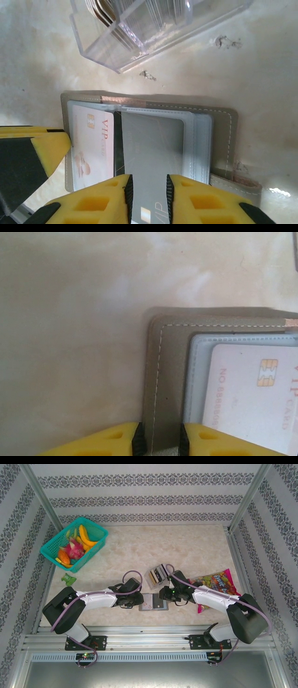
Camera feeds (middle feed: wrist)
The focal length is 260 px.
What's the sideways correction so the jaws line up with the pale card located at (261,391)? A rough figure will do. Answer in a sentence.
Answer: The left/right gap between the gripper fingers and the pale card located at (261,391) measures 4 cm to the right.
